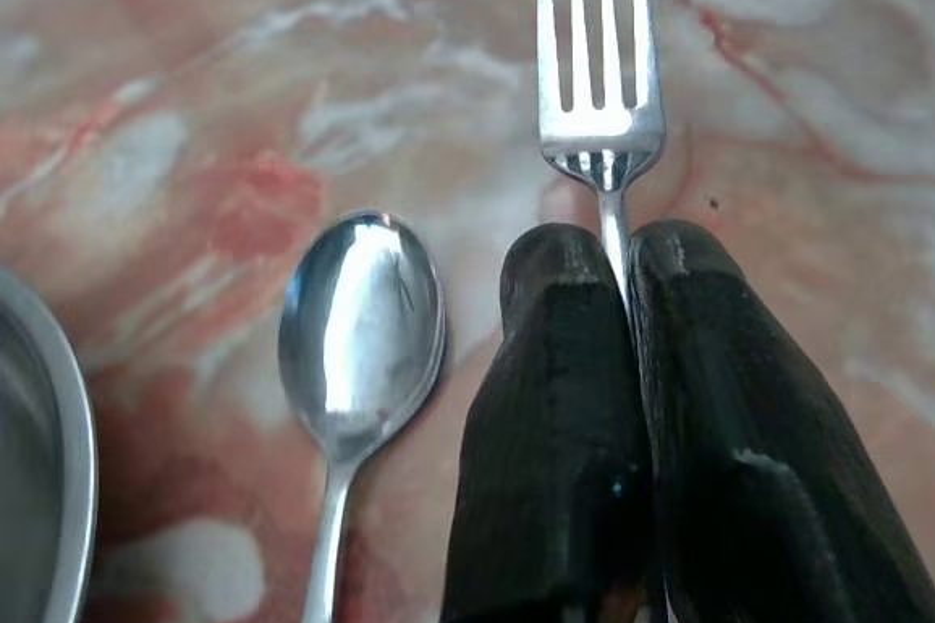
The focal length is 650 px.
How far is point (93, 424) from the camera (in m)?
0.133
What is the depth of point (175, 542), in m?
0.146
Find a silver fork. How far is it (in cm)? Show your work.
Location: (605, 146)
Opposite edges: (539, 123), (663, 120)
Size in the image = √((663 − 539)² + (123 − 120)²) = 124 px
Physical size ≈ 2.5 cm
Distance from the camera = focal length × physical size / size in the image = 650 × 2.5 / 124 = 13.1 cm
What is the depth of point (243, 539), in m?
0.146
